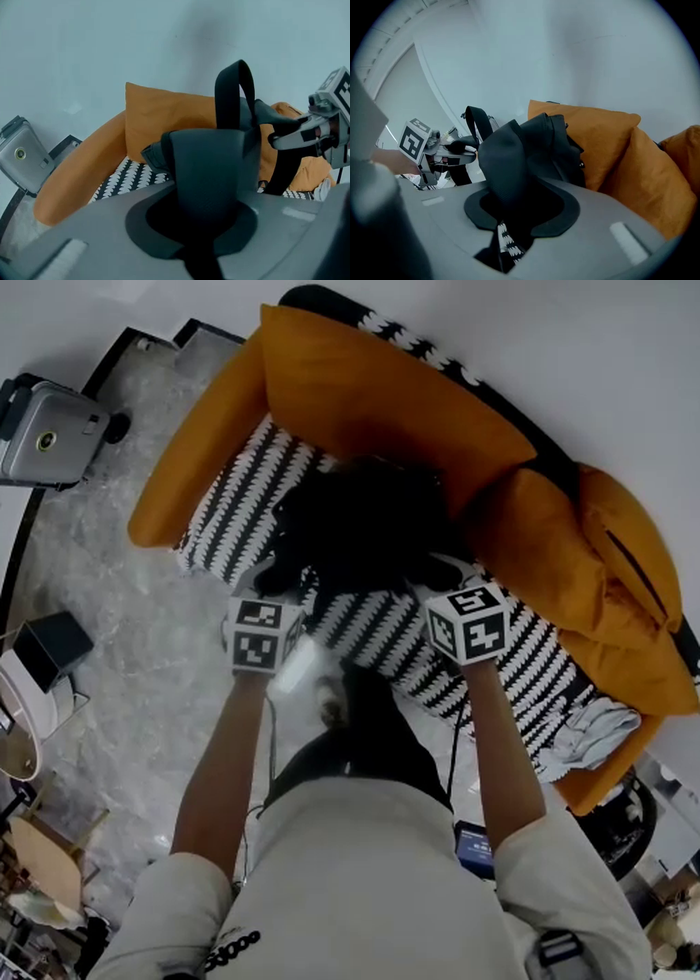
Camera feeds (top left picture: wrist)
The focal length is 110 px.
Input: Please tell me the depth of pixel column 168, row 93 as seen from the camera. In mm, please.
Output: The camera is 400 millimetres from pixel column 168, row 93.
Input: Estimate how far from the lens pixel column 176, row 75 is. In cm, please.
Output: About 46.7 centimetres.
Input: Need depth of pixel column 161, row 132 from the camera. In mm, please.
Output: Pixel column 161, row 132 sits about 407 millimetres away.
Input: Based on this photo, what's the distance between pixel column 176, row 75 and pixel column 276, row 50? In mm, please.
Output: 510 millimetres or so.
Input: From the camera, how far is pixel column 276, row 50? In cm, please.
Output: Looks like 24.5 centimetres.
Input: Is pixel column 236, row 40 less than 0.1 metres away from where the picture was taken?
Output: No
